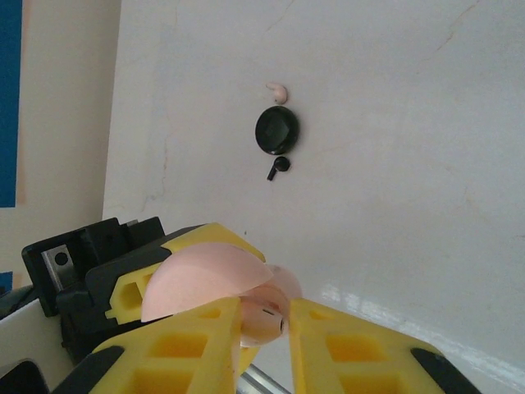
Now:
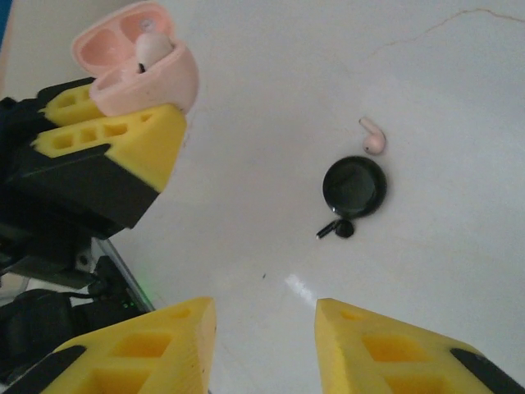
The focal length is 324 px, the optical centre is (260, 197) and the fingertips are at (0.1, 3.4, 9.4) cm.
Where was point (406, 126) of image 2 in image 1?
[295, 74]
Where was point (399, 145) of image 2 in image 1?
[297, 90]
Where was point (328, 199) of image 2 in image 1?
[261, 145]
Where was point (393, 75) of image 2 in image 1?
[276, 46]
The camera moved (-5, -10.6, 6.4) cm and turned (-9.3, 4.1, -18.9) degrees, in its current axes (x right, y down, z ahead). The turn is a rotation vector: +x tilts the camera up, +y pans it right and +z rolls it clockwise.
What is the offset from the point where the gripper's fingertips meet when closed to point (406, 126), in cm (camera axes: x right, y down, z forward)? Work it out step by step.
Same point in image 1: (295, 74)
Lens distortion: small
With the camera's turn undone = (295, 74) rotated by (9.3, -4.1, 18.9) degrees = (323, 28)
Shift in y = 28 - 126 = -98 px
Pixels from centre = 28 - 197 = -169 px
Depth = (focal length × move down - pixels from centre × move ahead) / shift = (324 × (-10.6) - (-169) × 6.4) / (-98) = (-3434.4 - (-1081.6)) / (-98) = -2352.8 / (-98) = 24.0 cm
Right of the camera = (x - centre x) × depth / focal length = (406 - 260) × 24.0 / 324 = 10.8 cm
Down from the camera = (y - centre y) × depth / focal length = (126 - 197) × 24.0 / 324 = -5.3 cm
From the fingertips = (right, down, depth) - fingertips = (10.8, -5.3, 24.0) - (0.1, 3.4, 9.4) = (10.7, -8.7, 14.6) cm
Is that point where the fingertips would close? no
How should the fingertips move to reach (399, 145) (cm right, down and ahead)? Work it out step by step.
Same point in image 1: (297, 90)
Lens distortion: small
With the camera's turn undone = (297, 90) rotated by (9.3, -4.1, 18.9) degrees = (319, 46)
Shift in y = 46 - 145 = -99 px
Pixels from centre = 46 - 197 = -151 px
Depth = (focal length × move down - pixels from centre × move ahead) / shift = (324 × (-10.6) - (-151) × 6.4) / (-99) = (-3434.4 - (-966.4)) / (-99) = -2468 / (-99) = 24.9 cm
Right of the camera = (x - centre x) × depth / focal length = (399 - 260) × 24.9 / 324 = 10.7 cm
Down from the camera = (y - centre y) × depth / focal length = (145 - 197) × 24.9 / 324 = -4.0 cm
From the fingertips = (right, down, depth) - fingertips = (10.7, -4.0, 24.9) - (0.1, 3.4, 9.4) = (10.6, -7.4, 15.5) cm
Is that point where the fingertips would close? no
